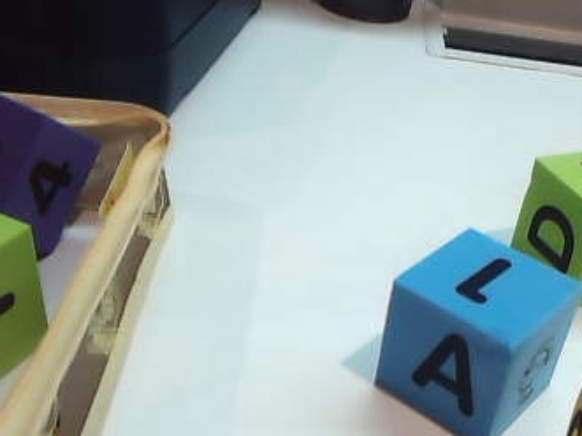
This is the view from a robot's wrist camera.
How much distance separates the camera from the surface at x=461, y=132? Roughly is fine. By my estimate, the surface at x=461, y=132 is 489 mm from the camera.
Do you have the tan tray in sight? Yes.
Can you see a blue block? Yes.
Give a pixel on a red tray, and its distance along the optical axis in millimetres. I don't see a red tray.
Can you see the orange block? No.
